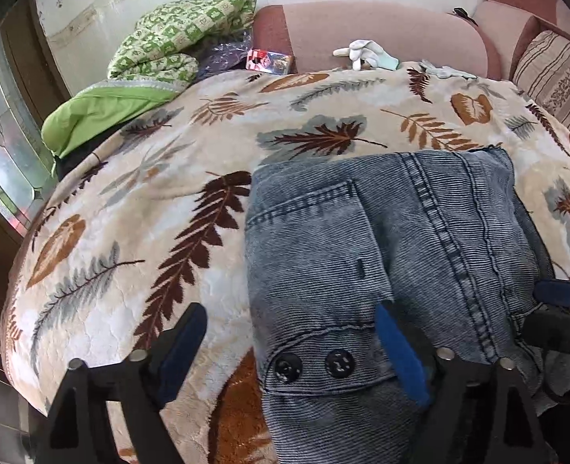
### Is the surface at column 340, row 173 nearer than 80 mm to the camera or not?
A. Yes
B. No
B

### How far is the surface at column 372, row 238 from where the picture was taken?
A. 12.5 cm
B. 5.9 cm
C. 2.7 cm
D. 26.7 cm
A

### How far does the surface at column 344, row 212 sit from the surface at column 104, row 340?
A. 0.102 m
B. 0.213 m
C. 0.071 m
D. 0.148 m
B

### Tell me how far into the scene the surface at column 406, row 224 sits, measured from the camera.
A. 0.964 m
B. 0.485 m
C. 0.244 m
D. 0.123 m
D

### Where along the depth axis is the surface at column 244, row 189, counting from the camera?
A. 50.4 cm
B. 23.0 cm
B

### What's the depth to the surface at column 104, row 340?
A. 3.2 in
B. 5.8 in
B

